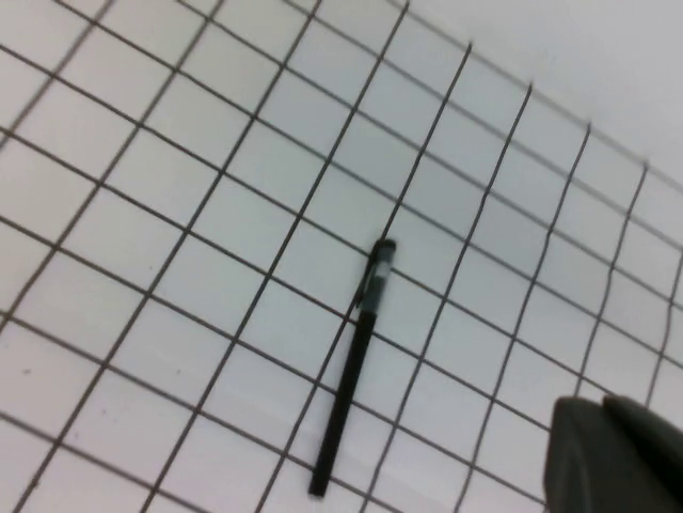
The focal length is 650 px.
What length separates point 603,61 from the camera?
17.81 inches

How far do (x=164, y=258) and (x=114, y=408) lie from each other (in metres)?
0.084

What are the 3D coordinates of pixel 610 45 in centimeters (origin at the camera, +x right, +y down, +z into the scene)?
(18.1, -15.0, 43.5)

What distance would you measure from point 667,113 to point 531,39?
118 mm

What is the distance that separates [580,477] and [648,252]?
464 mm

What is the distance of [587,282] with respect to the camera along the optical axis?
484 mm

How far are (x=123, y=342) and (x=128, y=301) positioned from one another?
0.072 ft

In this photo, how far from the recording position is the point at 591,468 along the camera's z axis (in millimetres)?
92

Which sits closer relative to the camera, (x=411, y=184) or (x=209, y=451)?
(x=209, y=451)

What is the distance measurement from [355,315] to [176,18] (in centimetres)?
21.2

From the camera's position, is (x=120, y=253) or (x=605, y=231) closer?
(x=120, y=253)

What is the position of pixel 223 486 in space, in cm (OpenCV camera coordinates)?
(-6.1, 11.3, 34.3)

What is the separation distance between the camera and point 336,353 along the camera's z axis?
1.277ft

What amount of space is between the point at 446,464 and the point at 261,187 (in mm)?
205

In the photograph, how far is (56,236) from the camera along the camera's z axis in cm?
34.1

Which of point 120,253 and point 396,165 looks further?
point 396,165

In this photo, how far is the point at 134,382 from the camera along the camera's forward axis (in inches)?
13.37

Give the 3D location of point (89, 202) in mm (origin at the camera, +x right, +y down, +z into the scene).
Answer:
(-135, -37, 352)

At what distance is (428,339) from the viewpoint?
418mm

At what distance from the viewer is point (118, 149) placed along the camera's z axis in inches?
14.41

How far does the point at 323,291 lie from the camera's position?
0.398m
